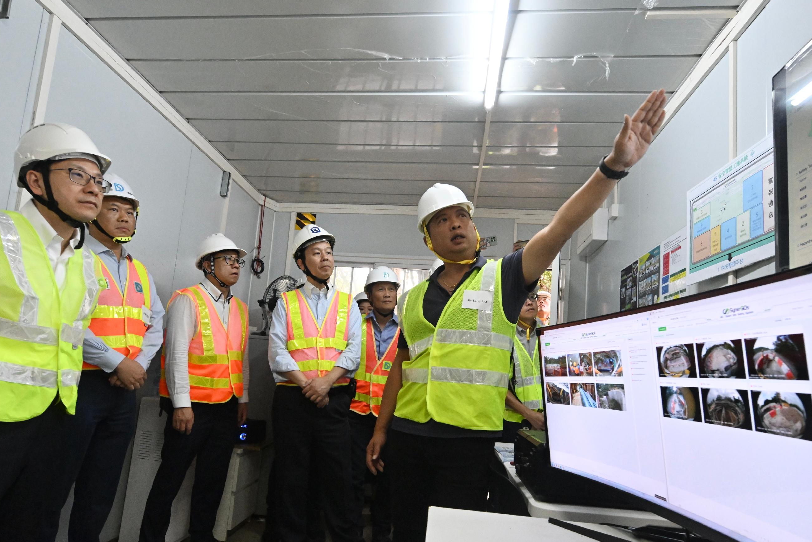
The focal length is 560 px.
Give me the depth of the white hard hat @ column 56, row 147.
59.1 inches
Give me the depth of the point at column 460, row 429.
55.7 inches
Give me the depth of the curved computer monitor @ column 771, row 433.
29.5 inches
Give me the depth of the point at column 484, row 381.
55.9 inches
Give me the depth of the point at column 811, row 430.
27.7 inches
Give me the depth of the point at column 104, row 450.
79.7 inches
